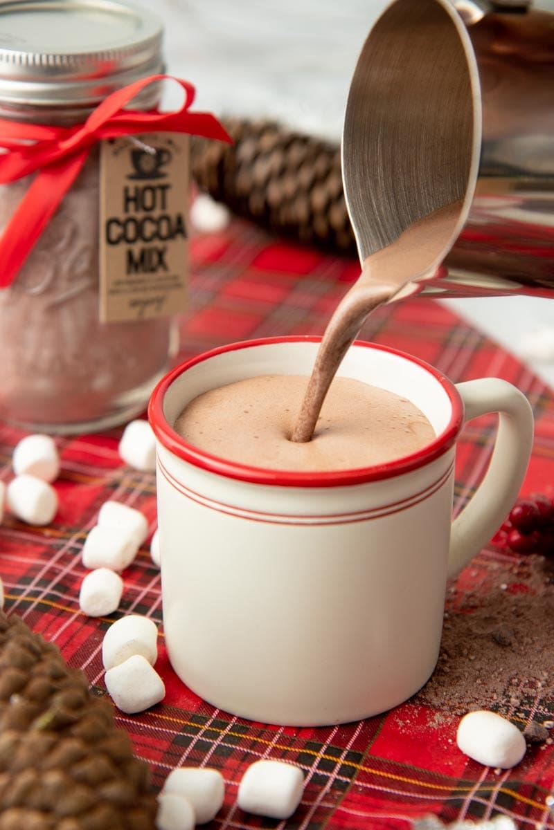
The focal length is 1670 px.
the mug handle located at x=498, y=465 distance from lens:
495 mm
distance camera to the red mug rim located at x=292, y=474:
429 mm
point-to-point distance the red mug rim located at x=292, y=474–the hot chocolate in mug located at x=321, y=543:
21 mm
